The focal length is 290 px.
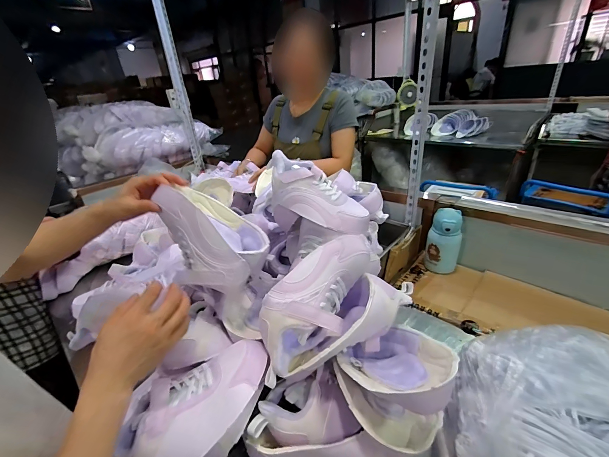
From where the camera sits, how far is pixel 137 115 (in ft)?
5.386

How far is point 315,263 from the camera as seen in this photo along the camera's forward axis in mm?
461

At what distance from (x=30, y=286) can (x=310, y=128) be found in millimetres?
1005

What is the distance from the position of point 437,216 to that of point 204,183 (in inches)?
27.06

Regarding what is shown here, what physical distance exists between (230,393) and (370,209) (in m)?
0.616

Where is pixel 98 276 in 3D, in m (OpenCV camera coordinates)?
(-0.722, 0.167, 1.027)

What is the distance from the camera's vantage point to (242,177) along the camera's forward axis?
3.428 feet

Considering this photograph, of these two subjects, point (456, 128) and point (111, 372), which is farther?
point (456, 128)

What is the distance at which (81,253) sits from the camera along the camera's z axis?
894 mm

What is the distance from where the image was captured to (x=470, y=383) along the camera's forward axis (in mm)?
428

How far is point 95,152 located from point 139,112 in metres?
0.373

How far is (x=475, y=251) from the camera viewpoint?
0.806 metres

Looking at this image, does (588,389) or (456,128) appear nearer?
(588,389)

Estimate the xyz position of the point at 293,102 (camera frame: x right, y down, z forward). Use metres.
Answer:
(-0.043, -0.496, 1.153)

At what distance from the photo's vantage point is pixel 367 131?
272.4 centimetres

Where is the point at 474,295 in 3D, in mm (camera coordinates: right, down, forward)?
(420, 165, 725)

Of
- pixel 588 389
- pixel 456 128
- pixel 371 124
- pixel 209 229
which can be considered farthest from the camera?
pixel 371 124

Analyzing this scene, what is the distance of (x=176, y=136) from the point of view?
4.994 feet

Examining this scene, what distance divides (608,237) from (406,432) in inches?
23.98

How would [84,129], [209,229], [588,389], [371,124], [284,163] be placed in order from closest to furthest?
[588,389]
[209,229]
[284,163]
[84,129]
[371,124]

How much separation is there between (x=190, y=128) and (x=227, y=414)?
1487 mm

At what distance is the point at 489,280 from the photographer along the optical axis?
29.88 inches

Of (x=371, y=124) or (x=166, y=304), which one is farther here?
(x=371, y=124)
